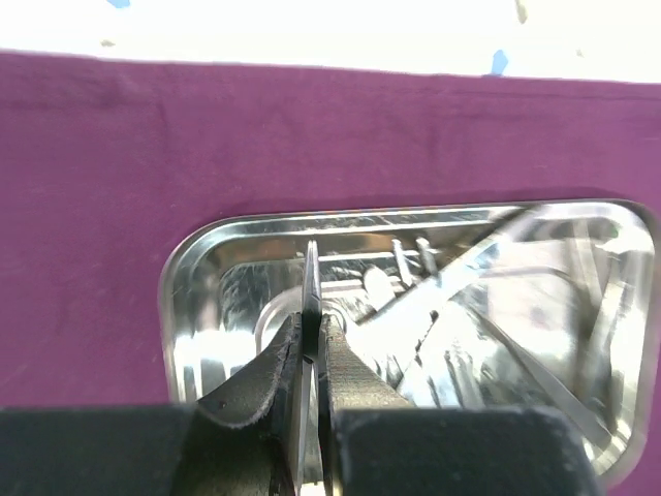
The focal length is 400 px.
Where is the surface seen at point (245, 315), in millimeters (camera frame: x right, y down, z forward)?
(-41, 29, 181)

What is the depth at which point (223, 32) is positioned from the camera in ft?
0.535

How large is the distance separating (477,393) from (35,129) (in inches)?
9.19

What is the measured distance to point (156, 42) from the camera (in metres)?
0.159

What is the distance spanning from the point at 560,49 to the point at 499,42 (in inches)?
1.27

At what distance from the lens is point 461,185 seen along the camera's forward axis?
0.625 ft

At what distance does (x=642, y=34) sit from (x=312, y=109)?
17.0 centimetres

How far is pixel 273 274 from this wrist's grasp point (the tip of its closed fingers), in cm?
4.1

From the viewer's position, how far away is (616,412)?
0.231 metres

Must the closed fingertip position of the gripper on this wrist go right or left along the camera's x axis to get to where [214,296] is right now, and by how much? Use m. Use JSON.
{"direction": "left", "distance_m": 0.046}

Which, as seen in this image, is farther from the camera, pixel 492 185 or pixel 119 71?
pixel 492 185

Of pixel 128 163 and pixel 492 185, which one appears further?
pixel 492 185

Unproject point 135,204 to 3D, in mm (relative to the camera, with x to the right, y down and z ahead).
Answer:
(-83, -20, 166)

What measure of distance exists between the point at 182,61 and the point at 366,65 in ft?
0.252

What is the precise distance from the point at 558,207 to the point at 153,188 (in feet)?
0.620

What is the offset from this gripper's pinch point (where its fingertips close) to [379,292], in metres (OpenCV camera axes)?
(0.028, -0.005, 0.043)

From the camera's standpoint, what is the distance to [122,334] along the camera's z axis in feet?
0.572

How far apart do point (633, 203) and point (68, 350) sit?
11.07 inches

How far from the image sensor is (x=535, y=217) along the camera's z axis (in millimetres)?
199

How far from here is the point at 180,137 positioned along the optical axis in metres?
0.164

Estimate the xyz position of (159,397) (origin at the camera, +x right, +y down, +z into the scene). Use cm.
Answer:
(-8.1, 6.6, 18.2)

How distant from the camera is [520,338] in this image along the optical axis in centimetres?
21.0

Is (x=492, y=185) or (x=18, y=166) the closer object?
(x=18, y=166)

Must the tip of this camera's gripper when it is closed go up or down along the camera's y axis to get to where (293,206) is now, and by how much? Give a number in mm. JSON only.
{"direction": "up", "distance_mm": 44}

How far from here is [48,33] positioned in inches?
5.98
